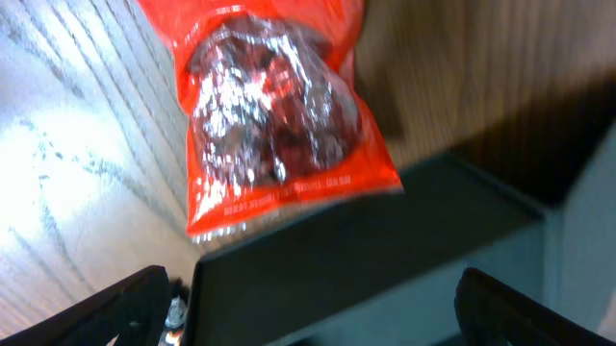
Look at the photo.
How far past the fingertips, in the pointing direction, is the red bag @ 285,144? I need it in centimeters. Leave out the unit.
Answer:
6.2
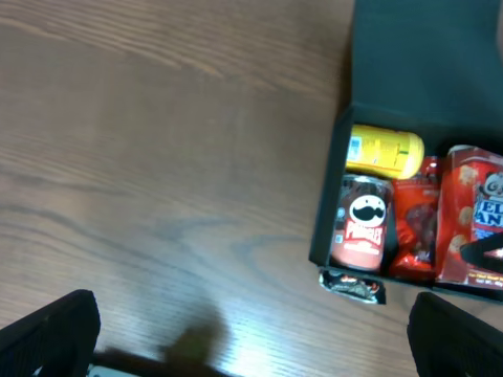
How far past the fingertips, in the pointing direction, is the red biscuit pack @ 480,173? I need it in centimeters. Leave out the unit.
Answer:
25.4
